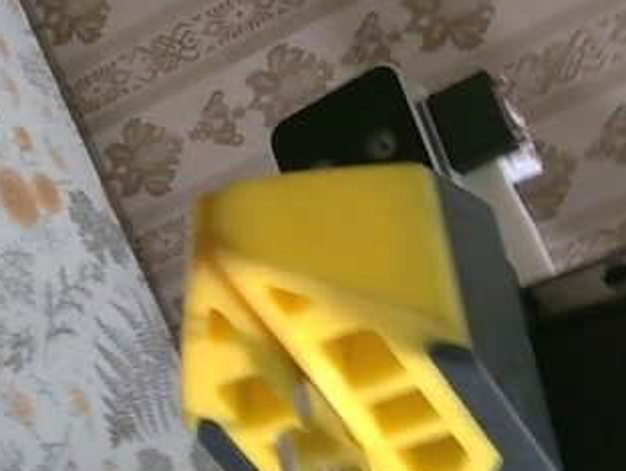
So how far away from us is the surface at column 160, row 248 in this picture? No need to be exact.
654 millimeters
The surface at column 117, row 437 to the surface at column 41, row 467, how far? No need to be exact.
88 millimeters
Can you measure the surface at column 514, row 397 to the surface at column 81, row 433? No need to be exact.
354 millimeters
